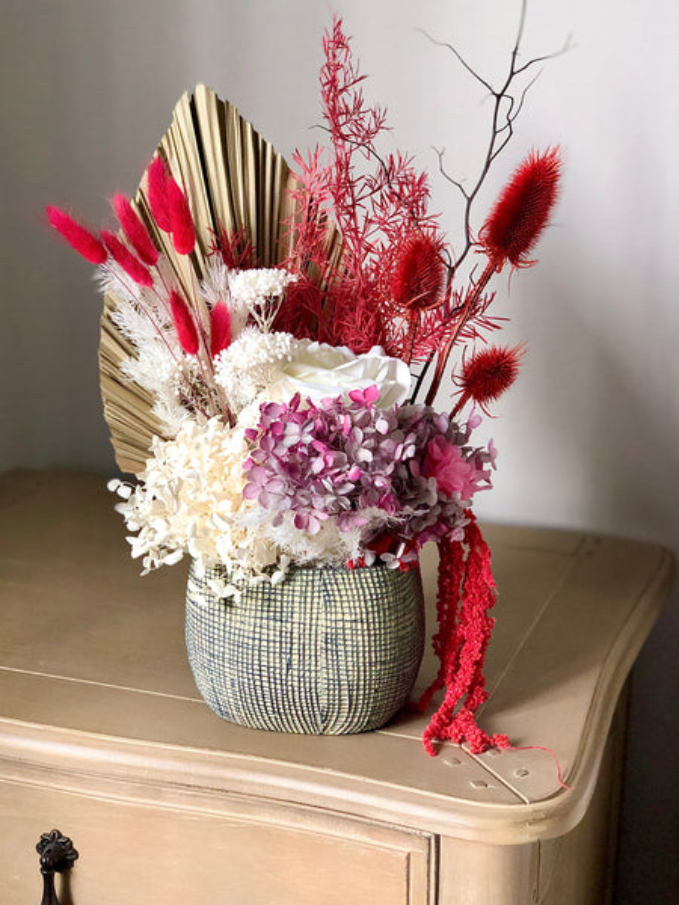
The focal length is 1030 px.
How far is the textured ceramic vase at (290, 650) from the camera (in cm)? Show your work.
Opposite edges: (186, 650), (423, 650)
Physical size ≈ 18.5 cm
Size in the image = 423 - 186 = 237 px
Distance = focal length · physical size / size in the image = 1030 · 18.5 / 237 = 80.4 cm
